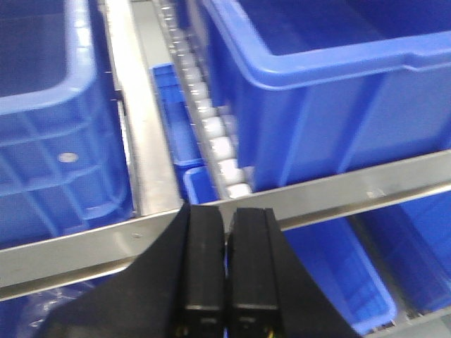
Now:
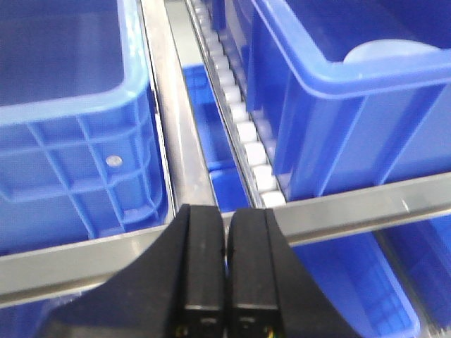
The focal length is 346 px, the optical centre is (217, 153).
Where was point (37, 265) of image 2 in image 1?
[0, 265]
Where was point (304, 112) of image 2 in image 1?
[257, 104]
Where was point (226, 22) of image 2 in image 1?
[191, 20]
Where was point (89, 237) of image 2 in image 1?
[52, 235]
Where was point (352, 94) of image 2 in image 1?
[296, 86]
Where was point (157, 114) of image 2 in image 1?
[122, 113]
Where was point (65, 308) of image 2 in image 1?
on the gripper
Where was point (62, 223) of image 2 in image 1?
[22, 222]
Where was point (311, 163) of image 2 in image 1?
[269, 154]
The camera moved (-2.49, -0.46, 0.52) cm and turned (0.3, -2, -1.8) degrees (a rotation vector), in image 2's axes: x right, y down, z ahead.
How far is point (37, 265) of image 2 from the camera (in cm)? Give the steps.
Same point in image 1: (0, 265)
Lens distortion: small
Corrected for the turn = (0, 265) rotated by (-0.3, 2, 1.8) degrees = (13, 258)
Shift in x = 13 − 37 = -24 px
Pixels from centre = 13 − 217 = -204 px
Depth = (focal length × move right − pixels from centre × move ahead) ÷ shift = (346 × (-2.49) − (-204) × 0.52) ÷ (-24) = (-861.54 − (-106.08)) ÷ (-24) = -755.46 ÷ (-24) = 31.5 cm
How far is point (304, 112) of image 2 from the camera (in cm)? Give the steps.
Same point in image 1: (257, 104)
Lens distortion: small
Corrected for the turn = (257, 104) rotated by (-0.3, 2, 1.8) degrees = (271, 107)
Shift in x = 271 − 304 = -33 px
Pixels from centre = 271 − 217 = 54 px
Depth = (focal length × move right − pixels from centre × move ahead) ÷ shift = (346 × (-2.49) − 54 × 0.52) ÷ (-33) = (-861.54 − 28.08) ÷ (-33) = -889.62 ÷ (-33) = 27.0 cm
